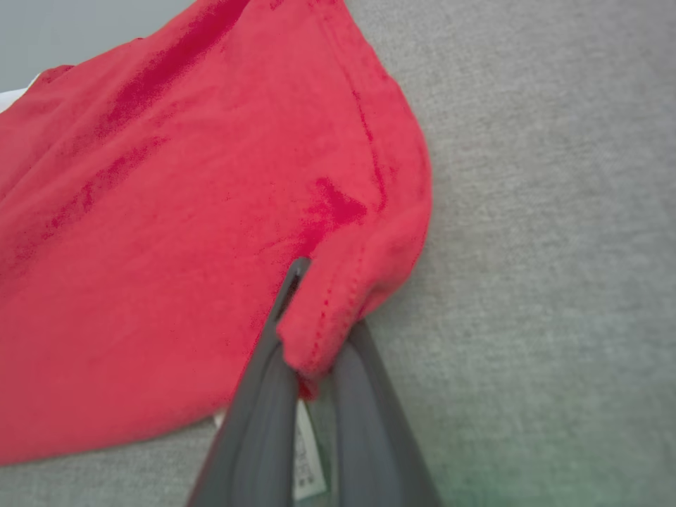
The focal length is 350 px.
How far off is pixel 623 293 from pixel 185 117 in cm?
17.9

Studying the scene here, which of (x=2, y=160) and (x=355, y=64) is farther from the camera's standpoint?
(x=2, y=160)

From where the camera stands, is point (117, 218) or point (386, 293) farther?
point (117, 218)

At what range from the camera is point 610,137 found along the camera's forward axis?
0.328 ft

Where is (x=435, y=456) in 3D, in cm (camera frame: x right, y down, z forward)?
(2.1, 4.4, 7.6)

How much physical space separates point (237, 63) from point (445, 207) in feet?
0.46

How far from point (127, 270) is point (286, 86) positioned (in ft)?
0.33

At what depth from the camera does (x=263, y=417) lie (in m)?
0.06

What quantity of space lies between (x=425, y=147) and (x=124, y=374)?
0.12 m

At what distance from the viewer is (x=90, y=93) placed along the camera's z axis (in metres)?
0.19

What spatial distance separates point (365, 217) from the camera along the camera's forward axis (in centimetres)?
10.2

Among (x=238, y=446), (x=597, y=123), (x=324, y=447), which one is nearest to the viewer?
(x=238, y=446)

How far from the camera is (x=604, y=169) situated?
0.10m

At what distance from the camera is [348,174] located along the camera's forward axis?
11.1 cm

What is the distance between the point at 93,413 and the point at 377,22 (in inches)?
7.90

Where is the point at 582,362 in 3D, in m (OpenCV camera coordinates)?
(0.053, 0.024, 0.077)

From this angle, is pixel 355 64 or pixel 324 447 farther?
pixel 355 64

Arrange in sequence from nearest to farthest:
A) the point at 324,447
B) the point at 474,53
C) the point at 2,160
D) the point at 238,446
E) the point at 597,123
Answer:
the point at 238,446
the point at 324,447
the point at 597,123
the point at 474,53
the point at 2,160

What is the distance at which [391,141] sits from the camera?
0.374ft

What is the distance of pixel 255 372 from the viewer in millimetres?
68

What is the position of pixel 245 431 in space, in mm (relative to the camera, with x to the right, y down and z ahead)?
(-16, 31, 60)

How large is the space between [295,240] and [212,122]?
0.278 ft

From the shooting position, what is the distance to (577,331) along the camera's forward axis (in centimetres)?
8.0
